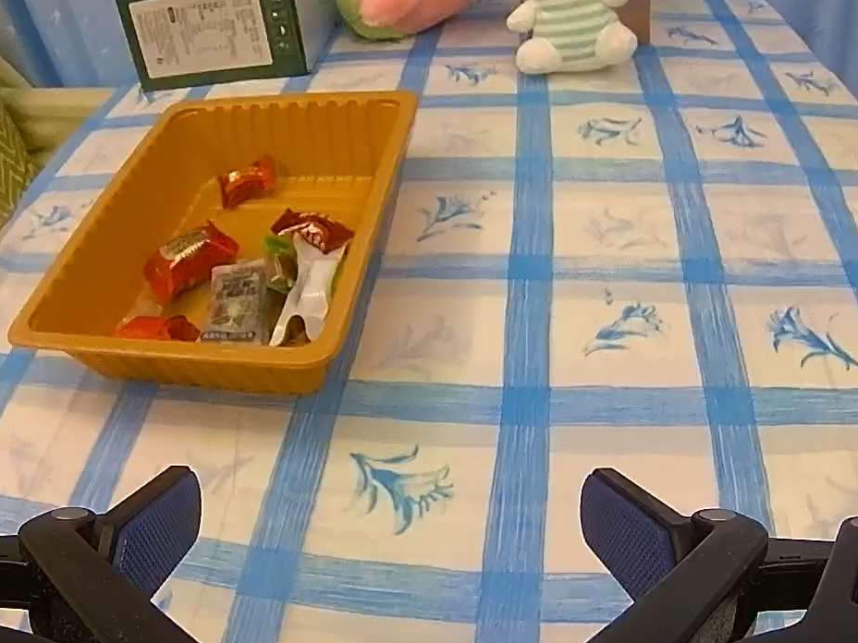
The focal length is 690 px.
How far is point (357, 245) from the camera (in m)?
0.386
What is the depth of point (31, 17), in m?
1.271
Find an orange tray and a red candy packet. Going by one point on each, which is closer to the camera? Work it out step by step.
Orange tray: pixel (334, 146), depth ≈ 53.4 cm
Red candy packet: pixel (185, 262), depth ≈ 45.7 cm
Depths: 45.7 < 53.4
Answer: red candy packet
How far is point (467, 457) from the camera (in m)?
0.354
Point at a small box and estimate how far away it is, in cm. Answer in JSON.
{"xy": [241, 0], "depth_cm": 63.8}
